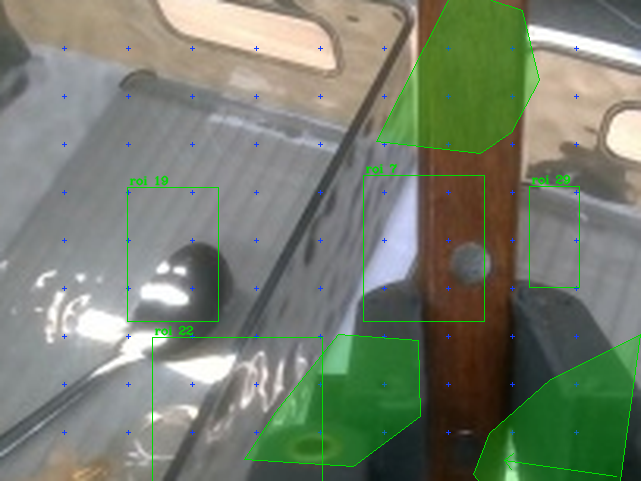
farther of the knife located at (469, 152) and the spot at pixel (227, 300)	the spot at pixel (227, 300)
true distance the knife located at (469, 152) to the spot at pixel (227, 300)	19 cm
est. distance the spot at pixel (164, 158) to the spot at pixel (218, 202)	4 cm
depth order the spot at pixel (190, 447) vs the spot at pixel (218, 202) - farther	the spot at pixel (218, 202)
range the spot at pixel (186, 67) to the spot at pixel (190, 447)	21 cm
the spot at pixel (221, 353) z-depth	27 cm
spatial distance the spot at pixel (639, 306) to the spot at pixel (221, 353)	16 cm
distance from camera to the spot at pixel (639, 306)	25 cm
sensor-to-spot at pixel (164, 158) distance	32 cm
